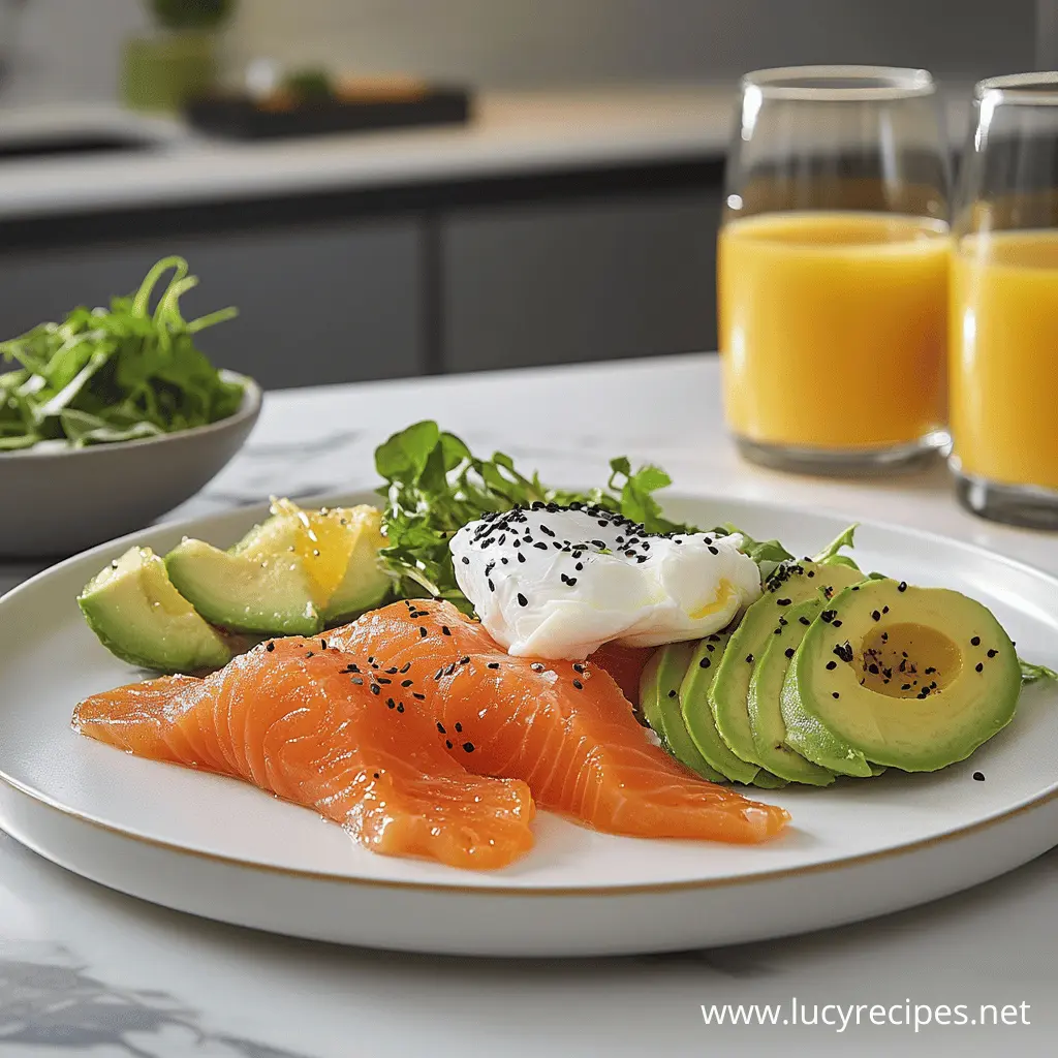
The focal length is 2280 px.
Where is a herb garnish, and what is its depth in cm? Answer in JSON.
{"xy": [486, 488], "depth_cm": 67.4}
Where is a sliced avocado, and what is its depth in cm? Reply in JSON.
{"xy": [898, 678], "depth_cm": 56.1}
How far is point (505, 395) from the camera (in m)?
0.906
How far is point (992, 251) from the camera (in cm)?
71.4
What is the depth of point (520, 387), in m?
0.917
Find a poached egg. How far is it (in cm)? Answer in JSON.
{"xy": [596, 580], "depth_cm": 56.4}
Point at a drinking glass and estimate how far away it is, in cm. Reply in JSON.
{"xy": [835, 269], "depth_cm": 76.4}
